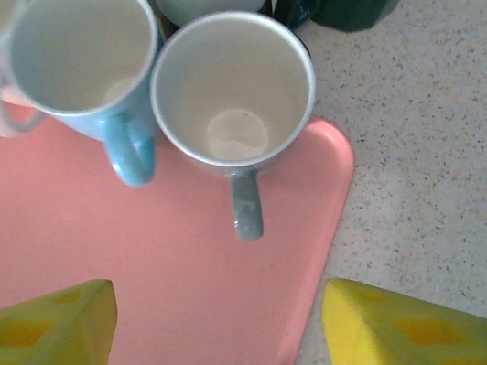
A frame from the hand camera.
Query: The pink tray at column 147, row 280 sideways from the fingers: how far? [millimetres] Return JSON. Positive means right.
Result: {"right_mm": -49}
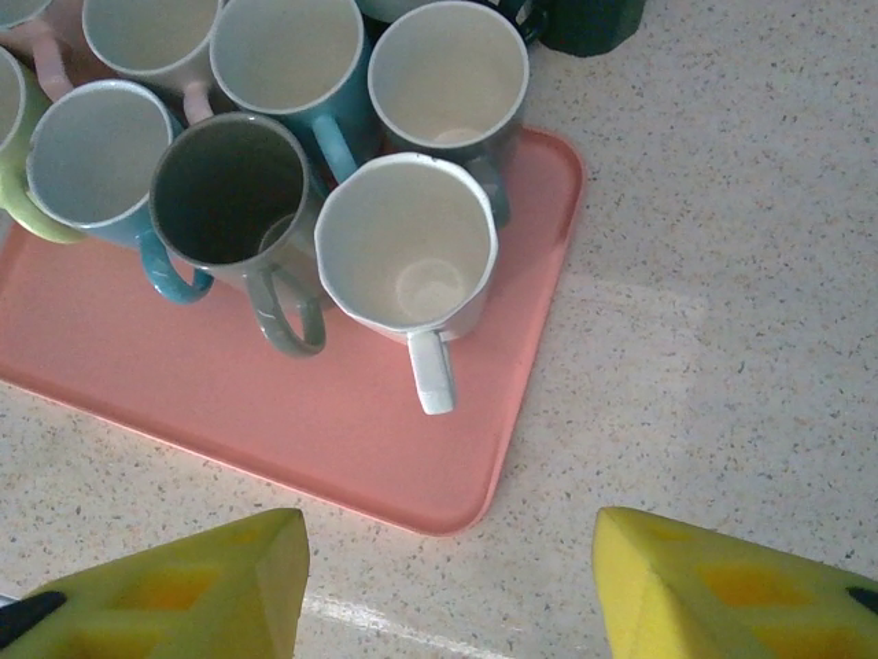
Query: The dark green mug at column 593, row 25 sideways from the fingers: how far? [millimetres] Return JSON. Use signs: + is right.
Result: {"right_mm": 95}
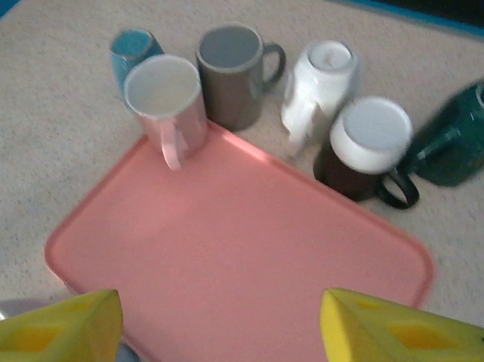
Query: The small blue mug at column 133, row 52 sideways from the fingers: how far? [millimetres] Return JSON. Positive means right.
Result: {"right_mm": -99}
